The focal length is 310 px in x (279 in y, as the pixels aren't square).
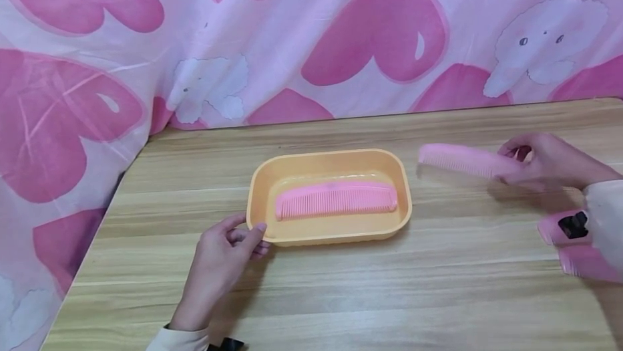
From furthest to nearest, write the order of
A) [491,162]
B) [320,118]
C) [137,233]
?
[320,118] → [137,233] → [491,162]

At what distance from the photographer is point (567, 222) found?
1.282ft

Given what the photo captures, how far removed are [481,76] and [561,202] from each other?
27.9cm

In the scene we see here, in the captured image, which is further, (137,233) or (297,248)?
(137,233)

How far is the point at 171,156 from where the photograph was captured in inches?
25.21

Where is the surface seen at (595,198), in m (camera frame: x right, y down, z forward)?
(0.334, 0.031, 0.333)

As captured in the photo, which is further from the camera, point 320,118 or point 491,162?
point 320,118

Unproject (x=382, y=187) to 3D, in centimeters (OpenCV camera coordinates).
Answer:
(11.8, 2.1, 50.8)

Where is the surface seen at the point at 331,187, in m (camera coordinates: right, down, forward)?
(0.035, 0.021, 0.520)

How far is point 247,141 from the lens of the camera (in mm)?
645

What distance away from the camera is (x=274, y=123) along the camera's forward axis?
0.653 m

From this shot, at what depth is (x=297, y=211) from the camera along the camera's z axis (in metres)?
0.510

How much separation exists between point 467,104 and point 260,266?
0.507 meters

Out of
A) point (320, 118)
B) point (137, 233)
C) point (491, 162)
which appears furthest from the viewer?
point (320, 118)

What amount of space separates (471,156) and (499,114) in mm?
174

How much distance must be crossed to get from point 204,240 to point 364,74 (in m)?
0.395

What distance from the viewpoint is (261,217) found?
20.94 inches

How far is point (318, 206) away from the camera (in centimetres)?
50.9

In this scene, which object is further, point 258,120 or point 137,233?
point 258,120

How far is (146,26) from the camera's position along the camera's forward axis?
18.02 inches

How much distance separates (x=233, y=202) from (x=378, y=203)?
24.7cm

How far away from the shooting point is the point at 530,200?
1.561 feet

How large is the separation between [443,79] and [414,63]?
7.3 centimetres
